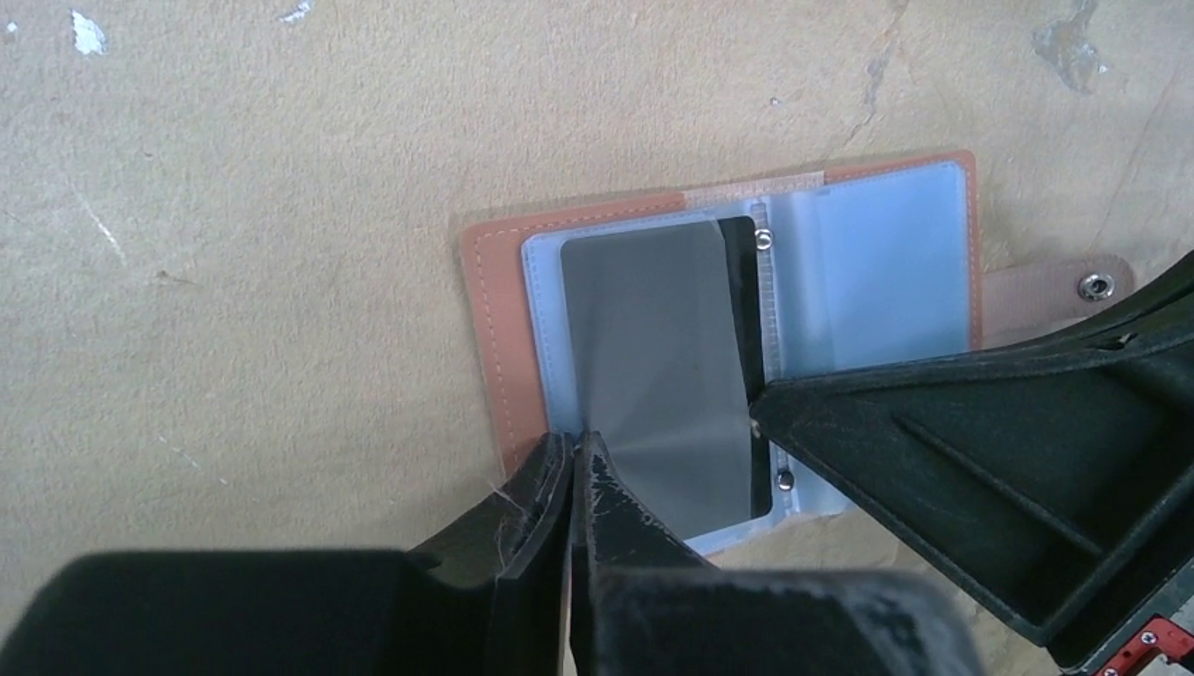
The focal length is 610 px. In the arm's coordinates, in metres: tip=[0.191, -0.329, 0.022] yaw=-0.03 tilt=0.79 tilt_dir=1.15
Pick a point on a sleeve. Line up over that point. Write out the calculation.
Sleeve: pixel (547, 324)
Spot straight below the gripper: (562, 435)
Offset right in the image ≈ -0.005 m
Offset up in the image ≈ 0.029 m
Image right, in the arm's axes = (cos(yaw), sin(yaw)) = (cos(-0.03), sin(-0.03)) = (1.000, -0.030)
Image up, in the arm's axes = (-sin(yaw), cos(yaw)) = (0.030, 1.000)
Move = offset right * image right + offset up * image up = -0.005 * (1.000, -0.030) + 0.029 * (0.030, 1.000) = (-0.004, 0.029) m
New position = tip + move = (0.191, -0.329) + (-0.004, 0.029) = (0.187, -0.300) m
Distance to move = sqrt((-0.004)^2 + 0.029^2) = 0.029 m
Lined up before the move (within 0.02 m)? 0.029 >= 0.02, so no
